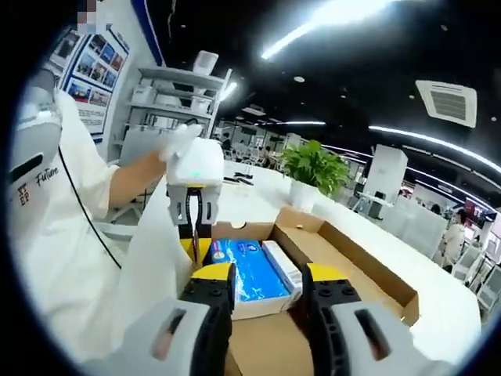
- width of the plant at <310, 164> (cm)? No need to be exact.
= 17
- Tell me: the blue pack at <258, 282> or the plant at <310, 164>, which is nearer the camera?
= blue pack
